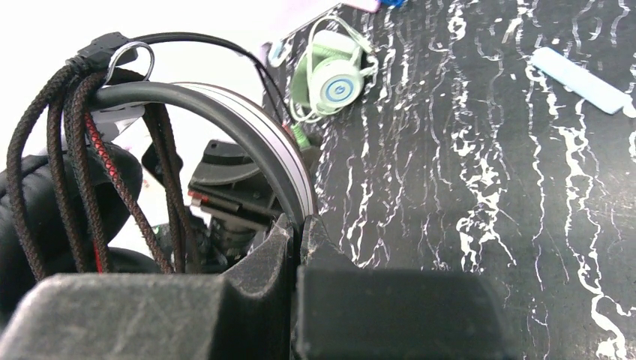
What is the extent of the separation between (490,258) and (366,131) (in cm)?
31.3

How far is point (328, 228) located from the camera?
668 millimetres

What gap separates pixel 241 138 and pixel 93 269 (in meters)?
0.096

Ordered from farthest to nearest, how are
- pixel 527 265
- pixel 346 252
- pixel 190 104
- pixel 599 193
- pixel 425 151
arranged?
pixel 346 252 → pixel 425 151 → pixel 527 265 → pixel 599 193 → pixel 190 104

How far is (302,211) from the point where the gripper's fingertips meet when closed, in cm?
2.0

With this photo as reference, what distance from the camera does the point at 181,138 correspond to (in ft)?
2.705

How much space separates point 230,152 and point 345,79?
1.175 ft

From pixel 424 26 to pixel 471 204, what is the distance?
0.322 m

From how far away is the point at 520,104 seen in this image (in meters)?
0.436

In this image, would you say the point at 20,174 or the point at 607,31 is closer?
the point at 20,174

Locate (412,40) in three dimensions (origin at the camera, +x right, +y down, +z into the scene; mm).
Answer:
(168, -258, 582)

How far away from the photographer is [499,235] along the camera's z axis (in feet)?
1.417

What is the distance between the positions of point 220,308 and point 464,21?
59.8cm

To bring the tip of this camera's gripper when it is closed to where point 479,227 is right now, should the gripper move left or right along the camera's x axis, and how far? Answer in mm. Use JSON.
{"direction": "right", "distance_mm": 233}

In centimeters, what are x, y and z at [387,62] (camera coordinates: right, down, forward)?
(13.1, -22.9, 61.5)

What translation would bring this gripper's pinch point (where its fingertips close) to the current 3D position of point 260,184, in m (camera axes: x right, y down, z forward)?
(-0.047, -0.016, 0.159)

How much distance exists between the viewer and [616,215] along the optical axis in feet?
1.147

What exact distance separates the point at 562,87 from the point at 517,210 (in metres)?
0.163

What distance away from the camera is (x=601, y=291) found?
1.150 ft

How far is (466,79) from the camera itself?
49.6cm

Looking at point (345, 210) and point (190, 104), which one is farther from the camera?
point (345, 210)

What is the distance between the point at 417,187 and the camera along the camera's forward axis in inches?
20.93

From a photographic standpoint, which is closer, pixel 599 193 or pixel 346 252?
pixel 599 193

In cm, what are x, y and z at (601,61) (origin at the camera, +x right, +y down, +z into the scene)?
(33.2, -14.3, 37.9)

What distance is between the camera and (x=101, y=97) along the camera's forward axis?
13.2 centimetres

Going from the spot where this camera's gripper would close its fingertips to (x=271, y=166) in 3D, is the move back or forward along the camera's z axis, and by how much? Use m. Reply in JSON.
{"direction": "back", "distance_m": 0.024}

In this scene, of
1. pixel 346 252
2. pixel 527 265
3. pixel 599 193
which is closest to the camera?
pixel 599 193
